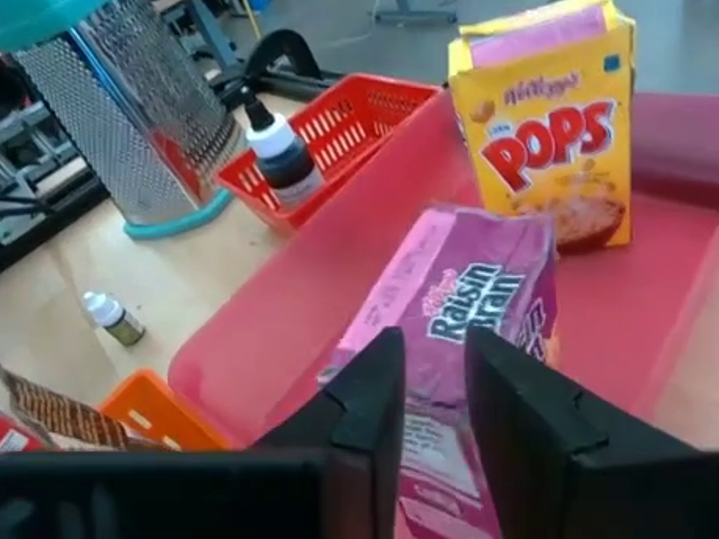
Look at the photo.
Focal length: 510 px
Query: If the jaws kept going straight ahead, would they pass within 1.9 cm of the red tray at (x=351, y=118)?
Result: No
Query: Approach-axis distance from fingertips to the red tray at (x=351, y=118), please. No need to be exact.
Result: Approximately 14 in.
